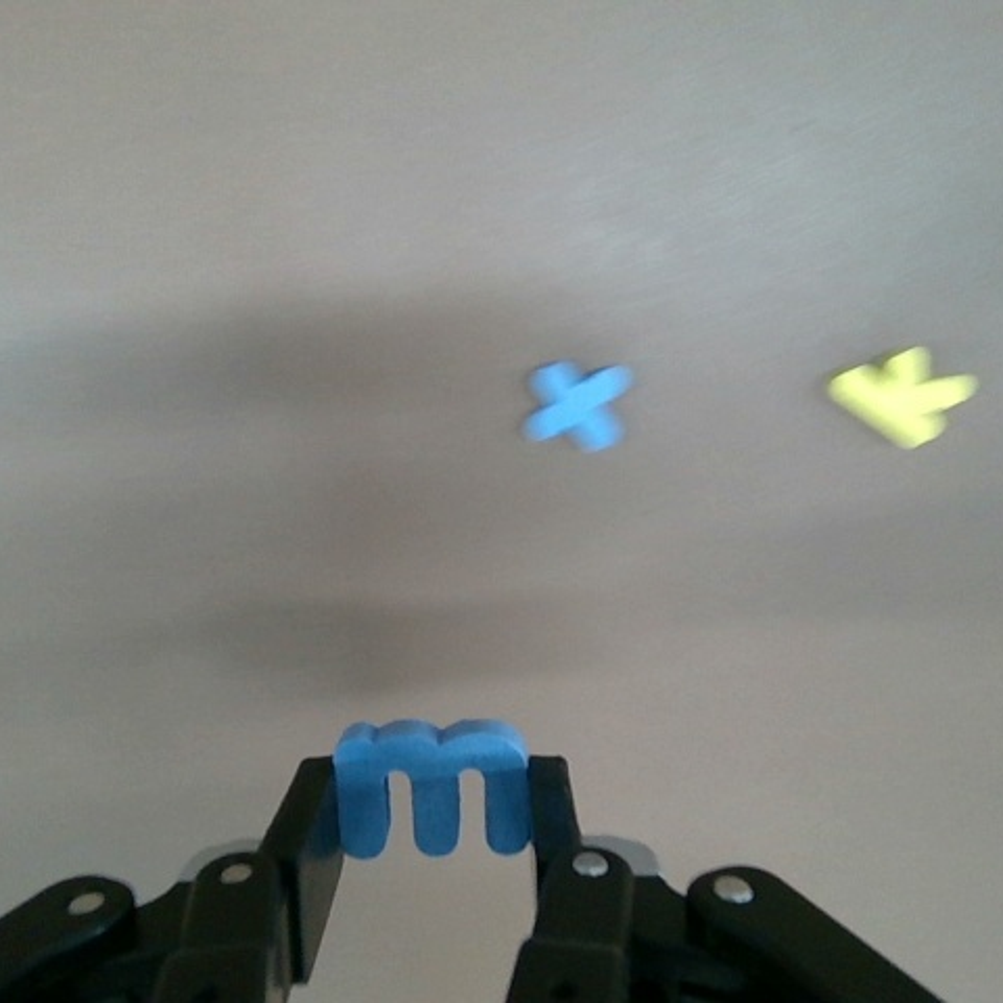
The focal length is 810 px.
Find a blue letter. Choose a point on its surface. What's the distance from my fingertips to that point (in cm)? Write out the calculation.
Where the fingertips would meet: at (432, 799), depth: about 16.4 cm
Blue letter: at (431, 788), depth: about 14.4 cm
Ahead = object depth - fingertip depth = 14.4 - 16.4 = -2.0 cm
Right of the fingertips: about 0.1 cm
Down from the fingertips: about -0.9 cm
Straight-line distance = sqrt(ahead^2 + right^2 + down^2) = sqrt((-2.0)^2 + 0.1^2 + (-0.9)^2) = 2.2 cm
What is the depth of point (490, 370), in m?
0.242
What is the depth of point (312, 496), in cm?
25.2
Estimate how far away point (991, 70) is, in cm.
21.9
